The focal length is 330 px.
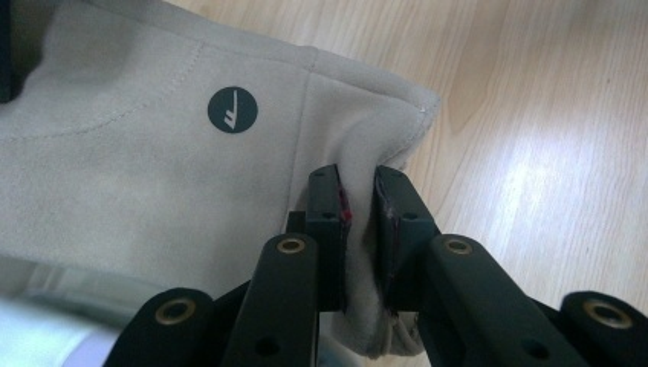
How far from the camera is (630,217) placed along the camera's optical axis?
0.187 metres

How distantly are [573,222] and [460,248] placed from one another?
0.167m

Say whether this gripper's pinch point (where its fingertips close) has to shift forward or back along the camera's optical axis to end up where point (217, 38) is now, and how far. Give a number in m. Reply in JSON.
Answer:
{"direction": "forward", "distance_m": 0.038}

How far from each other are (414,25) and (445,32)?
0.023m

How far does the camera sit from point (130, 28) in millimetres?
159

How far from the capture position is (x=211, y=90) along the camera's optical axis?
0.136m

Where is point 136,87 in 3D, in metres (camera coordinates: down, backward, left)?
(-0.041, -0.139, 0.079)

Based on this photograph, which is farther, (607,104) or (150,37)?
(607,104)

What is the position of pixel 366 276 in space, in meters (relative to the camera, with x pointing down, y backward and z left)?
(0.025, -0.090, -0.011)

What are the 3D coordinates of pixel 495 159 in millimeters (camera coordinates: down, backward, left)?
(-15, -209, -108)

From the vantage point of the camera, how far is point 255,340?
4.9 centimetres

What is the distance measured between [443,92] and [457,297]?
0.195 meters

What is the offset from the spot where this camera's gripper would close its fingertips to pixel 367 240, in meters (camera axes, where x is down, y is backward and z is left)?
(0.008, 0.021, -0.003)

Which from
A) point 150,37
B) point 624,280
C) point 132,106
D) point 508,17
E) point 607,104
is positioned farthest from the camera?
point 508,17

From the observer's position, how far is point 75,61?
0.484 ft

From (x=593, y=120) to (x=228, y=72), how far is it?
0.217 m

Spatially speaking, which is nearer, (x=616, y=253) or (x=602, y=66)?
(x=616, y=253)

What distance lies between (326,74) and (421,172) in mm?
110

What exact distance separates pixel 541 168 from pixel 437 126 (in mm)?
67

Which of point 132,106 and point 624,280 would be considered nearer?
point 132,106

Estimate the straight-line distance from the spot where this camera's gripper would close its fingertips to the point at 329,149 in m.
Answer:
0.022

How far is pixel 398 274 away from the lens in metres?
0.078

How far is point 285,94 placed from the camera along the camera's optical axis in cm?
13.1

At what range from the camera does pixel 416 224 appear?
0.242ft

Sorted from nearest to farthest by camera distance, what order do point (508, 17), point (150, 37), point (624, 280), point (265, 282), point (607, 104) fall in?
point (265, 282), point (150, 37), point (624, 280), point (607, 104), point (508, 17)

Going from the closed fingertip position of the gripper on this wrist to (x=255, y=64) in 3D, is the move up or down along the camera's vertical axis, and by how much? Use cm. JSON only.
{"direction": "up", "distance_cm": 5.8}

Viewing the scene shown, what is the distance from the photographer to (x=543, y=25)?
0.223 m
